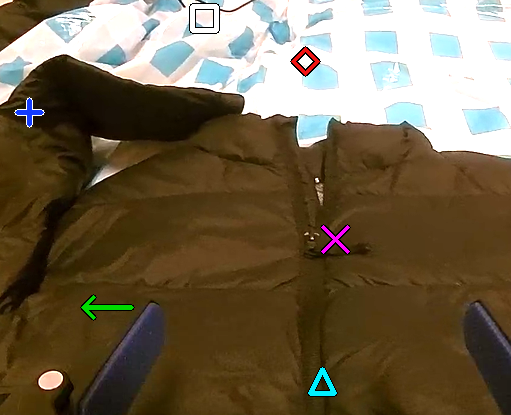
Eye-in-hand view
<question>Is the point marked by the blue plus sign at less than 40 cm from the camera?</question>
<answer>yes</answer>
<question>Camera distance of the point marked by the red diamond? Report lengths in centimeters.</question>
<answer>55.3</answer>
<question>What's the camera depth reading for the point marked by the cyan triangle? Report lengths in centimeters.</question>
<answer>18.7</answer>
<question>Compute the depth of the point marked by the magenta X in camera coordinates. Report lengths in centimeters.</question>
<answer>27.1</answer>
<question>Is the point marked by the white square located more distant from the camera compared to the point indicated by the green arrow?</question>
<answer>yes</answer>
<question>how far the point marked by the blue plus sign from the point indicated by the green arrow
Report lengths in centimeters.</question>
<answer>19.0</answer>
